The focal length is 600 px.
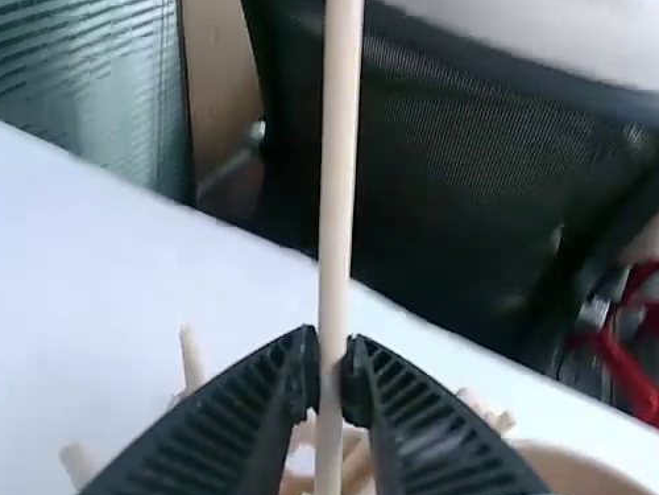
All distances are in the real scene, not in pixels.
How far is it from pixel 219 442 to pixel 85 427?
29.2 centimetres

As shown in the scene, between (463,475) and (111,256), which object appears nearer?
(463,475)

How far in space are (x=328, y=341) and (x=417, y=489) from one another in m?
0.05

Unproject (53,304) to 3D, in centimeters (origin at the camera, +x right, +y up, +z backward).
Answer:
(-18.7, -3.8, -40.9)

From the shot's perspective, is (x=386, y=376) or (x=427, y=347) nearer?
(x=386, y=376)

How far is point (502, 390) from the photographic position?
41.5 cm

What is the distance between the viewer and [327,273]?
0.432ft

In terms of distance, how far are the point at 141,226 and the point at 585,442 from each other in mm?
357

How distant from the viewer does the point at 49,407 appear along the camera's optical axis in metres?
0.36

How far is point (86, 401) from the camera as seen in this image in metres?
0.36

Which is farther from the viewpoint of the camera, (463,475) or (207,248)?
(207,248)

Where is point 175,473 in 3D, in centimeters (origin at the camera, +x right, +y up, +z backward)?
(-2.3, -3.3, -8.9)

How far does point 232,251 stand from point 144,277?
0.07 meters

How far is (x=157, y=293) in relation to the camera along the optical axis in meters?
0.43

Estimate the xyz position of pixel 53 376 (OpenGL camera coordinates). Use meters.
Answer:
(-0.169, -0.079, -0.371)

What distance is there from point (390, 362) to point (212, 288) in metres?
0.34

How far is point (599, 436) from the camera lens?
401 mm

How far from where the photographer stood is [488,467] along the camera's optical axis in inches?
3.57

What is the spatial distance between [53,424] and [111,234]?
0.16 m

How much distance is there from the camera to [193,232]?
47.9cm

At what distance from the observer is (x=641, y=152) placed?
0.46 metres
